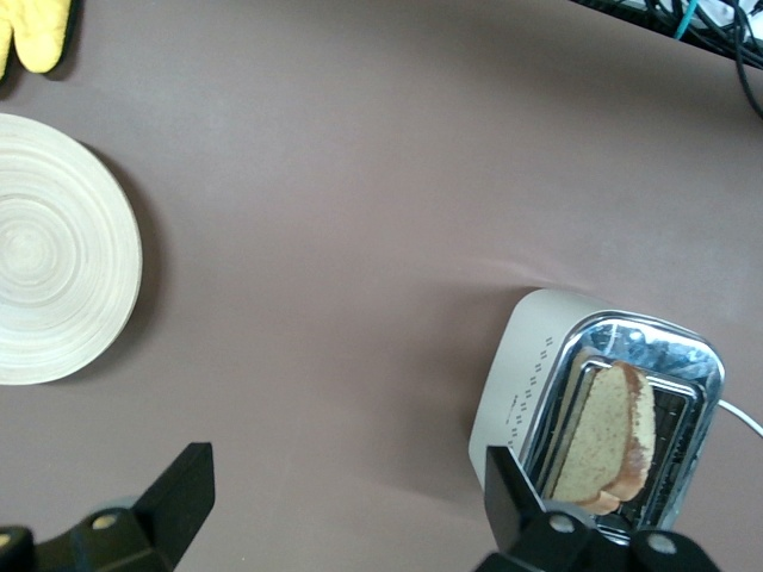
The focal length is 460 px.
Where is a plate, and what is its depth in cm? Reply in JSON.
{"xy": [69, 238], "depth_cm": 52.9}
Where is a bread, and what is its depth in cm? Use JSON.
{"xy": [605, 465], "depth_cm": 34.2}
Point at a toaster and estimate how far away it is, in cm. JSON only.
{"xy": [563, 336], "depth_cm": 40.7}
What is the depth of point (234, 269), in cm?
55.3
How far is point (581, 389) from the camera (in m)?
0.399
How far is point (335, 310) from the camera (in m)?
0.563
